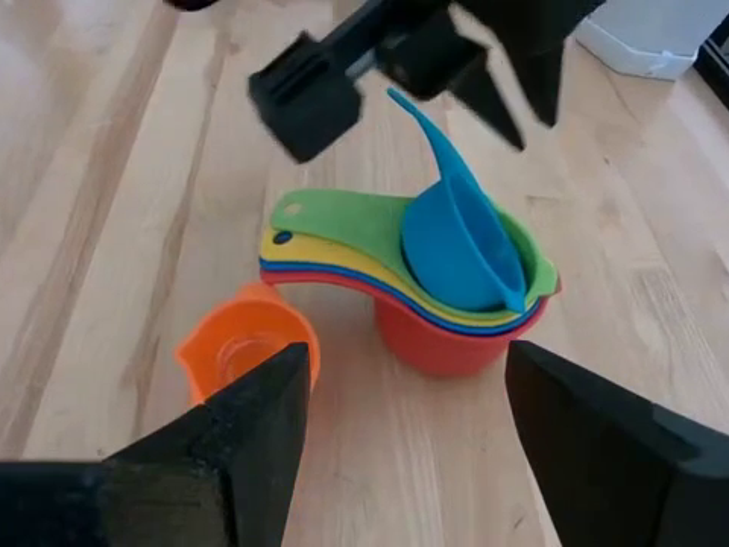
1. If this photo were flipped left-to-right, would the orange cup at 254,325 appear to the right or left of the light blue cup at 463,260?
Right.
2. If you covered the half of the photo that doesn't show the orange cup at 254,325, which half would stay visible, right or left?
Left.
